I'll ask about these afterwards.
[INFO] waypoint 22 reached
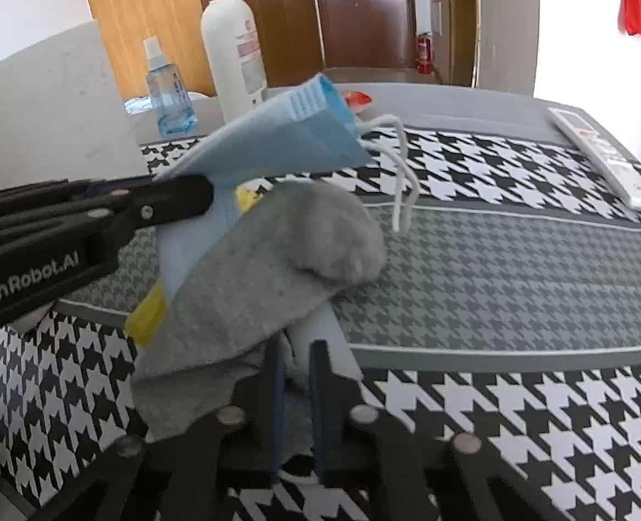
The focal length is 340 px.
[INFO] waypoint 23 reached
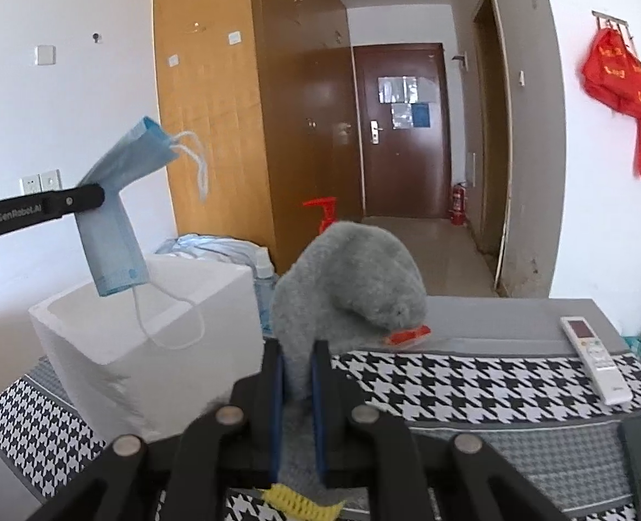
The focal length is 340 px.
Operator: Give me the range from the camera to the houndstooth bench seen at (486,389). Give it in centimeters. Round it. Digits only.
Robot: 34
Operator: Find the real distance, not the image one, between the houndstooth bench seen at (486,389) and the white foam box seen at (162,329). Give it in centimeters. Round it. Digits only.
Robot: 35
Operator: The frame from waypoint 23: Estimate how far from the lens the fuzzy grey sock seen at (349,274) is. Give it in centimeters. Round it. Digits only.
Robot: 15
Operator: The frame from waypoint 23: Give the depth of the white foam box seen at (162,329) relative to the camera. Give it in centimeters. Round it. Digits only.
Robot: 21
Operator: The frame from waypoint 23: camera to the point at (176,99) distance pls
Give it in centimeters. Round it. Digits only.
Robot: 143
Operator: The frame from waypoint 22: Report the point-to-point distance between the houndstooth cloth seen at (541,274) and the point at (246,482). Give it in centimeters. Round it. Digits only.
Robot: 18
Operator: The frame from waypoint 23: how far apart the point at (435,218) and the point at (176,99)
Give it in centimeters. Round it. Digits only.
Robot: 312
